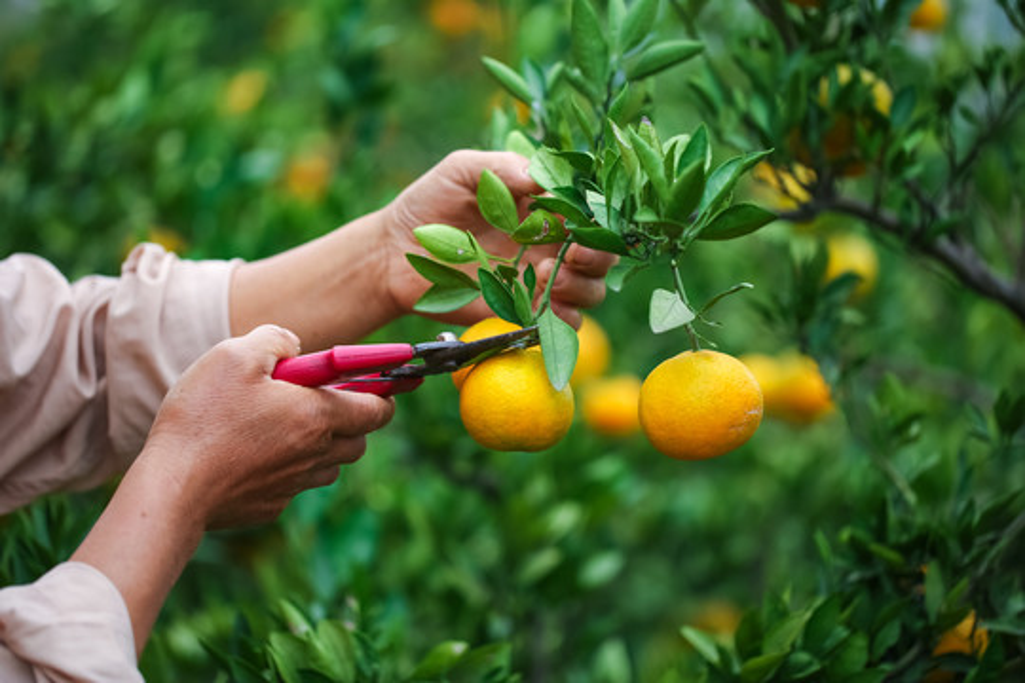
**Depth to the ripe orange at x=699, y=405, please. Give it in mm. Tell me briefly.**
Depth: 784 mm.

**What's the camera depth reading for the pruning shears at x=395, y=363, in mm? Tell me briefly.**
Estimated at 820 mm.

**Looking at this photo, what's the depth of the surface at x=255, y=380, in mm? Tell me briefly.**
804 mm, roughly.

**Along the viewing direction, how far away is the surface at x=832, y=160, in mm? Tell me briefly.**
Around 999 mm.

**Based on this photo, what's the distance between the ripe orange at x=699, y=405 and the pruning shears at x=395, y=363, in mm? Tell me briefly.**
Roughly 166 mm in a straight line.

**From where this photo was taken, how far away is the surface at x=314, y=306, in mm? Tell me briefly.**
Around 989 mm.

